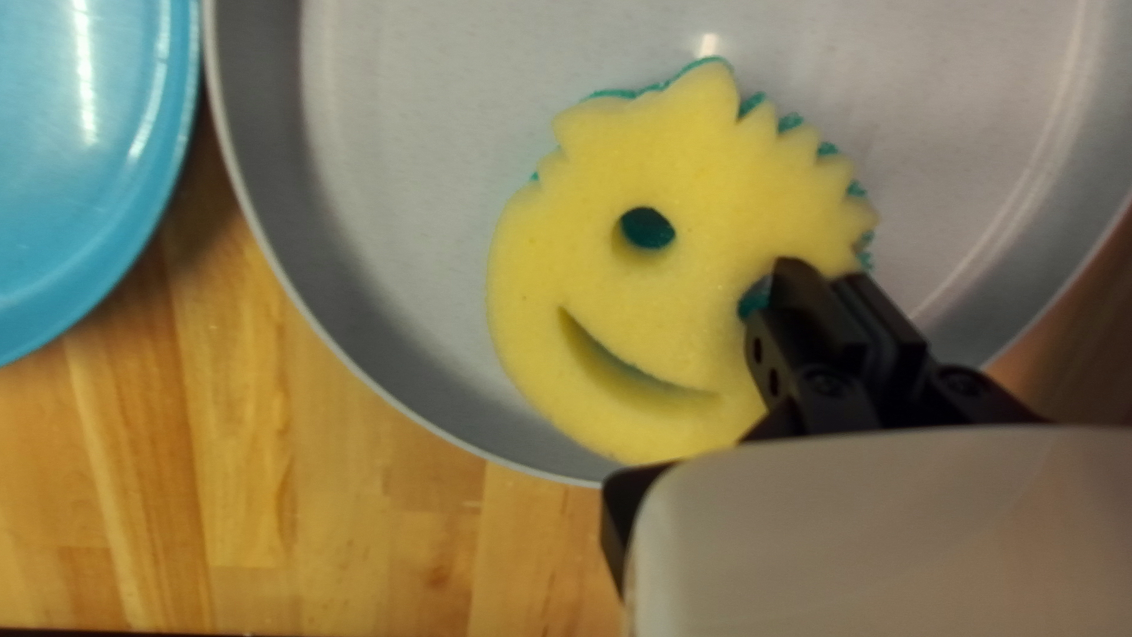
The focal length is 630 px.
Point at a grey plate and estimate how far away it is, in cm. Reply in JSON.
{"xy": [401, 176], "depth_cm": 18.3}
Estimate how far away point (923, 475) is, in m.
0.07
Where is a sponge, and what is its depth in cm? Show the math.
Pixel: (637, 282)
Edges: (555, 425), (767, 100)
Apparent size = sqrt((767 - 555)^2 + (425 - 100)^2) = 388 px
Actual size ≈ 9.6 cm
Depth = focal length * actual size / apparent size = 630 * 9.6 / 388 = 15.6 cm
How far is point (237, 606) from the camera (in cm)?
26.0
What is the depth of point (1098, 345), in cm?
23.0
